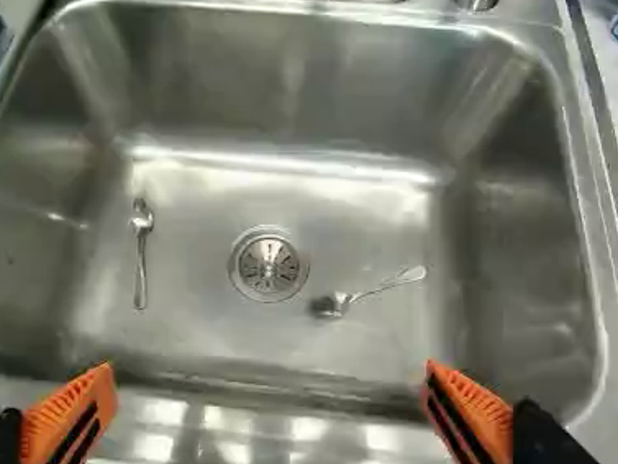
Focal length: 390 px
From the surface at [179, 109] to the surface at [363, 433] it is 47.6 cm.
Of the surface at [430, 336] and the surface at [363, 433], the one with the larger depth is the surface at [430, 336].
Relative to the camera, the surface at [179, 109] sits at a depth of 55.1 cm.
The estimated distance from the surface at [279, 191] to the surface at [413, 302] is 24.7 cm.
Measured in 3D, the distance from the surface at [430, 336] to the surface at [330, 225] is 20.3 cm.
